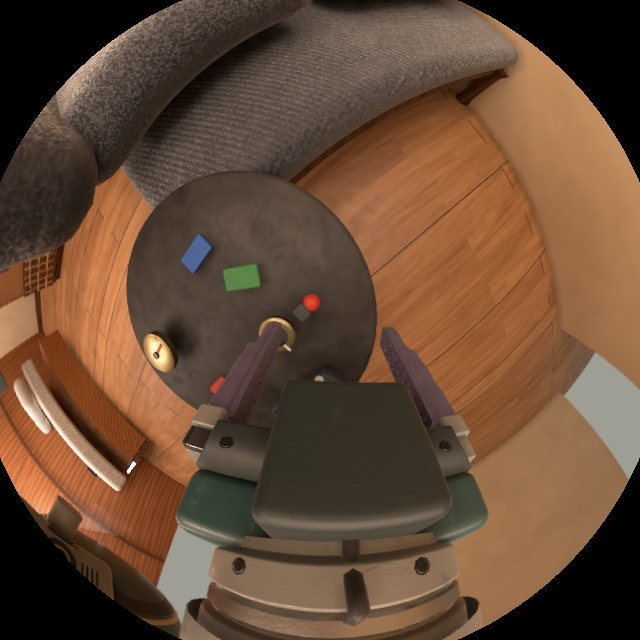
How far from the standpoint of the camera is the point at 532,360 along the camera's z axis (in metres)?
0.89

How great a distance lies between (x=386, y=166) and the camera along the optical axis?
23.44 inches

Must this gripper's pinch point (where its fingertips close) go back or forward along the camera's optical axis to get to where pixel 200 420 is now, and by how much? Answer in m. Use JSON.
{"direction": "back", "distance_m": 0.104}

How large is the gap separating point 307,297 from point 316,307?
0.02 metres

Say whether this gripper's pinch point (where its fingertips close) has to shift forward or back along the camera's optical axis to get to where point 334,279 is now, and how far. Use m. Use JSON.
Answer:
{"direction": "forward", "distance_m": 0.147}

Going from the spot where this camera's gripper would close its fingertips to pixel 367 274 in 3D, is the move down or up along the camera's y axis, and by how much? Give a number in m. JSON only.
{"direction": "up", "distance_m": 0.081}

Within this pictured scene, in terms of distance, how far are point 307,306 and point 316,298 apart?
1.6 cm

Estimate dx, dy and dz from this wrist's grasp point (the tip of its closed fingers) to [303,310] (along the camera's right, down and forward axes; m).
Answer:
(-0.032, -0.024, 0.114)

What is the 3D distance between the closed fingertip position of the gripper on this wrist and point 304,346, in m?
0.20

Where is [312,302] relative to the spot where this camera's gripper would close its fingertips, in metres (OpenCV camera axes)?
(-0.020, -0.035, 0.112)

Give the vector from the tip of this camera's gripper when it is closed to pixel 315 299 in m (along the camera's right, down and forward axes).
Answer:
(-0.016, -0.039, 0.113)

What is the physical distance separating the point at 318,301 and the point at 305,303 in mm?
18

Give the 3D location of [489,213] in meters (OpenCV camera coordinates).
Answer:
(0.733, -0.461, 0.615)

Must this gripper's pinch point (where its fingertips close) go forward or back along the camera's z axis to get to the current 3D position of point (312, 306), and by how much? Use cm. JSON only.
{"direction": "forward", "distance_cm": 11.4}

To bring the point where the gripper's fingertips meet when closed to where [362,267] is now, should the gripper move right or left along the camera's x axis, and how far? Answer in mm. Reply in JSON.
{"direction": "right", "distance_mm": 55}

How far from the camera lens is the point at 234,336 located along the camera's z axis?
1.178 ft

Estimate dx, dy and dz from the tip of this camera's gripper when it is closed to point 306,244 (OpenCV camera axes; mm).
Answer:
(-29, -123, 128)

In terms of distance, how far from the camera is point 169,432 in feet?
4.16

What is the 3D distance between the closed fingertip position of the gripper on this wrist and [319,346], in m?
0.19

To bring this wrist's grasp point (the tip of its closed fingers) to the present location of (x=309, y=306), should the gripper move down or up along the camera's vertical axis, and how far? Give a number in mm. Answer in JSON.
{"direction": "up", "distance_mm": 29}
